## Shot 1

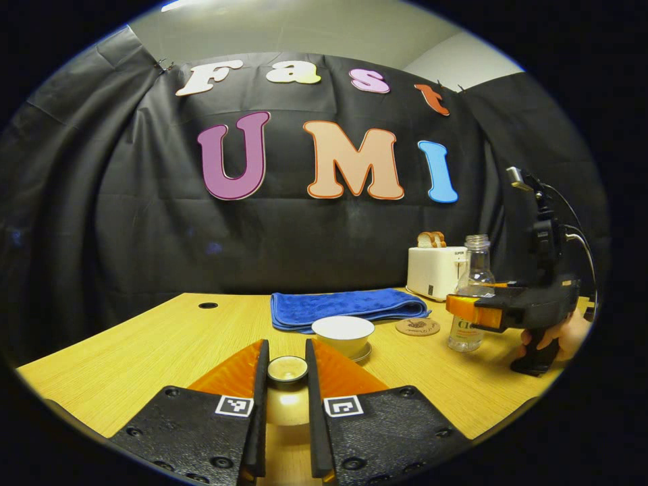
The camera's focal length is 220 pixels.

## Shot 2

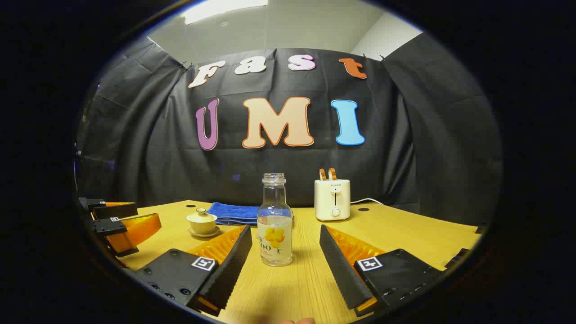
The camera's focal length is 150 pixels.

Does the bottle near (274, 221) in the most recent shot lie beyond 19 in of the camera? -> no
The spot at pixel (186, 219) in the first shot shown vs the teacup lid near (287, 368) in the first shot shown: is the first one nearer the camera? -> no
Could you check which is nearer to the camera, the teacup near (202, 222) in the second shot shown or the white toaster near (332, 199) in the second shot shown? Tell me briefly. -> The teacup is nearer.
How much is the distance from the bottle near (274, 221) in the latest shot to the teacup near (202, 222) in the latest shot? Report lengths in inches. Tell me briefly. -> Close to 8.7 in.
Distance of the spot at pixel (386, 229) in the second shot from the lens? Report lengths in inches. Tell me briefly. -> The depth is 12.3 in.
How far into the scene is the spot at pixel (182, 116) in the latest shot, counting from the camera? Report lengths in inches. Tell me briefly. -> Roughly 28.1 in from the viewpoint.
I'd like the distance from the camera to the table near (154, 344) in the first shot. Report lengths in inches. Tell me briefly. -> Its depth is about 8.8 in.
